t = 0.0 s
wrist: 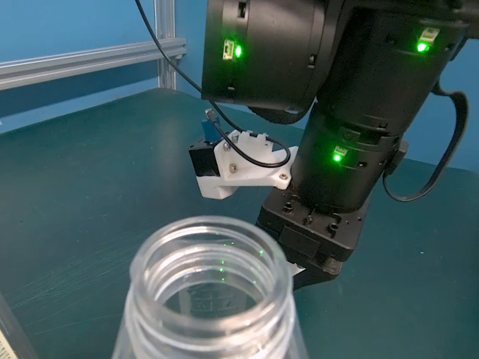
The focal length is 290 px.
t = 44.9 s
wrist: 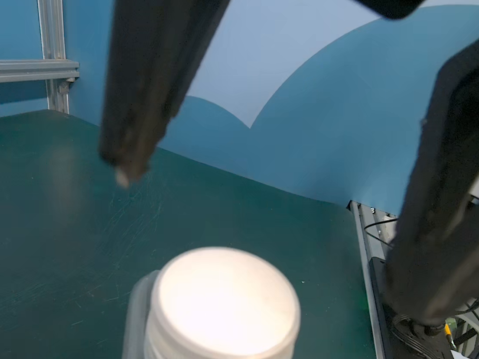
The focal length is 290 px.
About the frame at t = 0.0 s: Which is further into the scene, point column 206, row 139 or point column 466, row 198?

point column 466, row 198

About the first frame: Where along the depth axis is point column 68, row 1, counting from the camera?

20.8 inches

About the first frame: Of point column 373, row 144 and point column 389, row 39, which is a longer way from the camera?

point column 373, row 144

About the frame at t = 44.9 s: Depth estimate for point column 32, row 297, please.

8.8 inches

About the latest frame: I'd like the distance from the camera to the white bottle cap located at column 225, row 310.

2.7 inches

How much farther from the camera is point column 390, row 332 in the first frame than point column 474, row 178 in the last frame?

5.9 inches

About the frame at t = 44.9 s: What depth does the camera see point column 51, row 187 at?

14.7 inches

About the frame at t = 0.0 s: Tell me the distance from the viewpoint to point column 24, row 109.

19.7 inches

